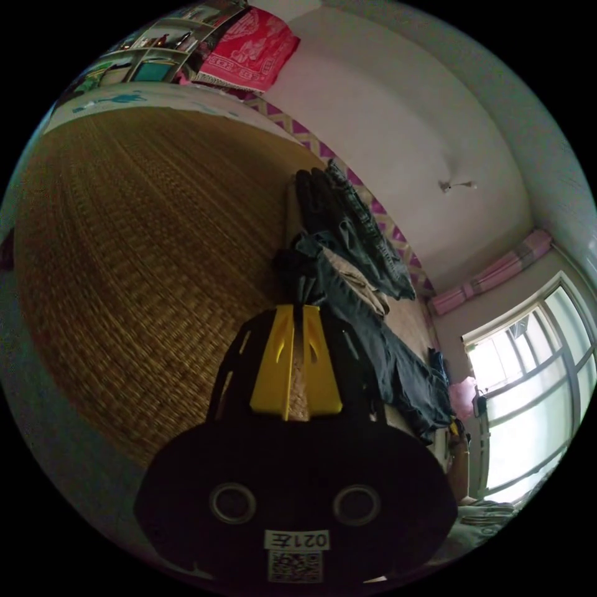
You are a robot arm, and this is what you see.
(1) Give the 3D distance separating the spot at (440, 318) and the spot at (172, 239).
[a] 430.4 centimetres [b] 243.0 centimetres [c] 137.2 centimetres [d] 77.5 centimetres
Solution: b
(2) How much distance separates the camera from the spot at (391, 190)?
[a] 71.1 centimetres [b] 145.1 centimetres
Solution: b
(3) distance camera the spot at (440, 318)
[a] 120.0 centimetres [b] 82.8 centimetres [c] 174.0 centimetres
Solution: c
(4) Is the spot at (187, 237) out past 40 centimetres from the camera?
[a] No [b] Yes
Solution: a
